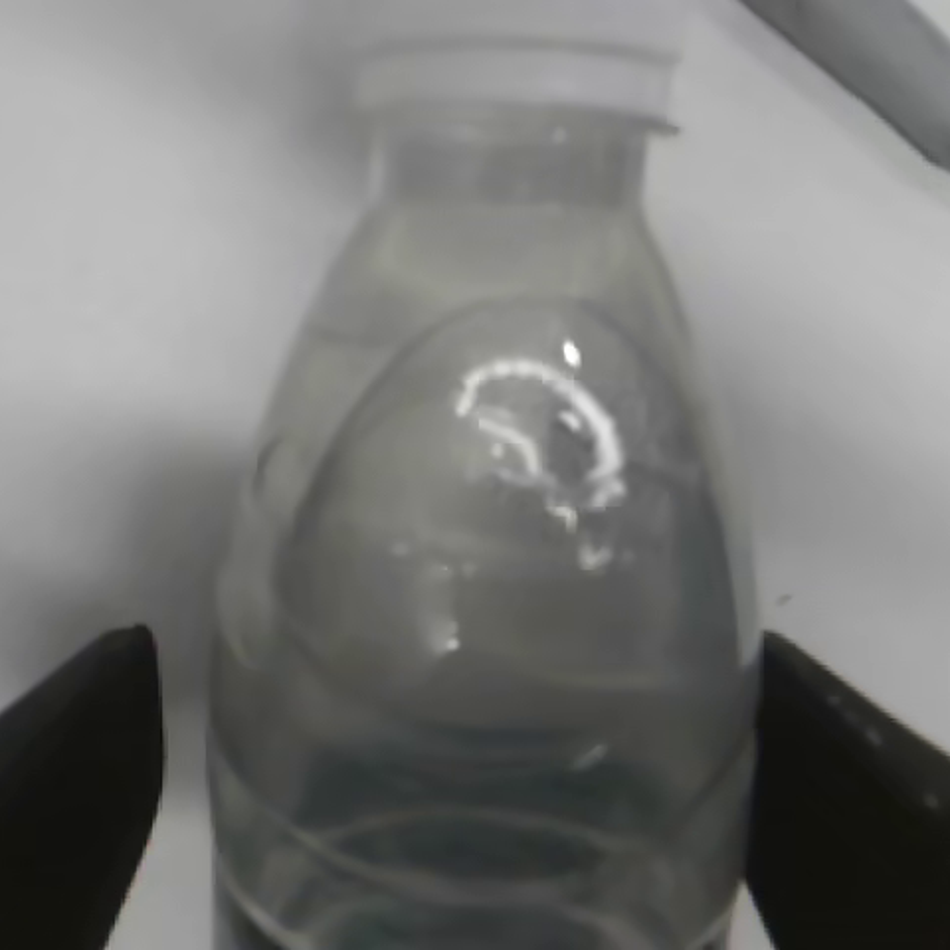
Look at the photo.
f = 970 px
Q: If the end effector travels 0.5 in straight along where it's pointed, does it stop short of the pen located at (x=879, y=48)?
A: Yes
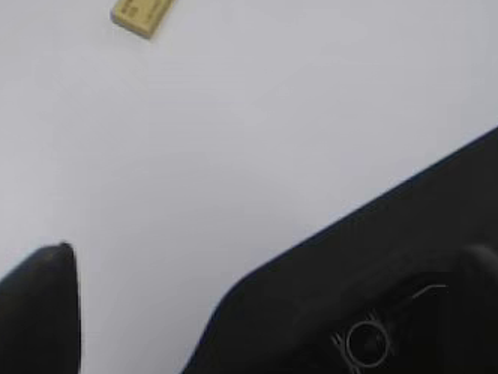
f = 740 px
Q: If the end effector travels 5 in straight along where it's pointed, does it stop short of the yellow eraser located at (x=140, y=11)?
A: Yes
